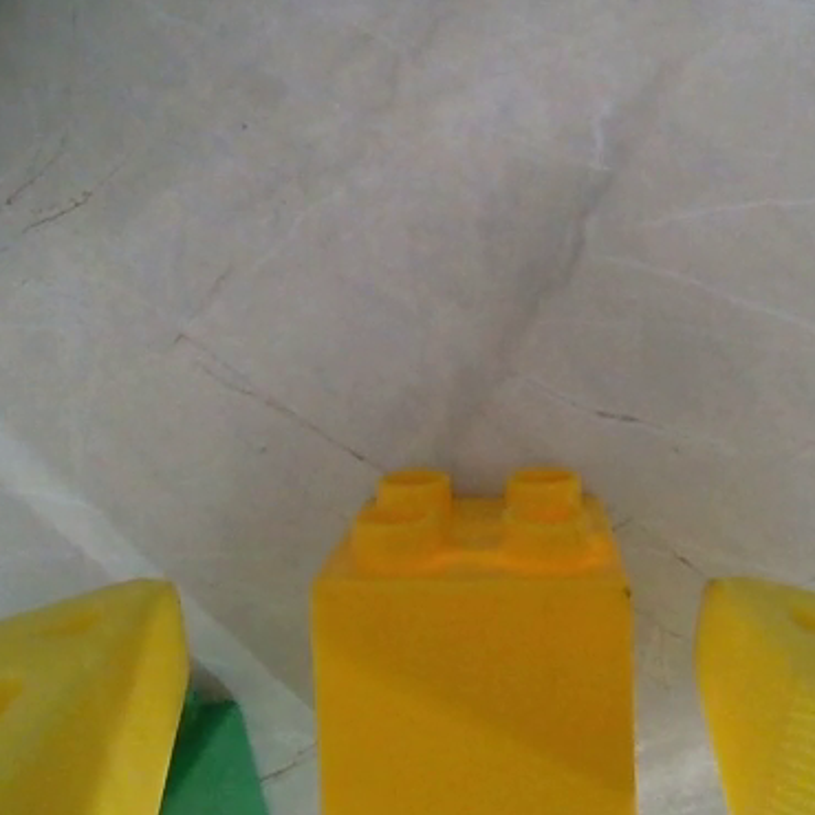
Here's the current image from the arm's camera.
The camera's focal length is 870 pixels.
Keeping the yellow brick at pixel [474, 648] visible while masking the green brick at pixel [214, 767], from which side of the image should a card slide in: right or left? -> Left.
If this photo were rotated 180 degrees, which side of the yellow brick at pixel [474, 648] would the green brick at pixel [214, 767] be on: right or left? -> Right.
